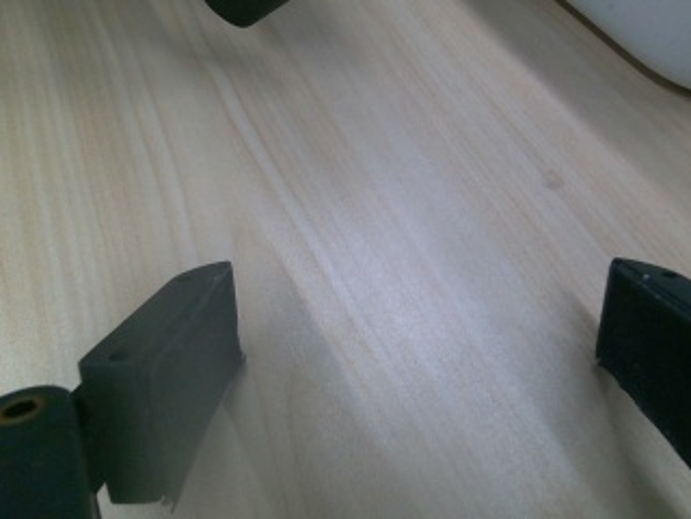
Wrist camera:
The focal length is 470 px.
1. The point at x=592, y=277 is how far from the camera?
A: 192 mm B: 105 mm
B
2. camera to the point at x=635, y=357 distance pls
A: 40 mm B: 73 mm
B
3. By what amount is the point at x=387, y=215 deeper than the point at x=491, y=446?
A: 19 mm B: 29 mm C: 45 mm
B
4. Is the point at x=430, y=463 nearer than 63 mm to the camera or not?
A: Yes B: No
B
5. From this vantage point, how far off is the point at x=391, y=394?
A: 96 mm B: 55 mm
A
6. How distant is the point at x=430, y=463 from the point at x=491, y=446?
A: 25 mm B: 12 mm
B
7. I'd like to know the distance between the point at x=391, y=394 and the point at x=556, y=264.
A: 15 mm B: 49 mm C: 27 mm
B
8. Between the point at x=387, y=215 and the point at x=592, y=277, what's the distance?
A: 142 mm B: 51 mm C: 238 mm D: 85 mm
B
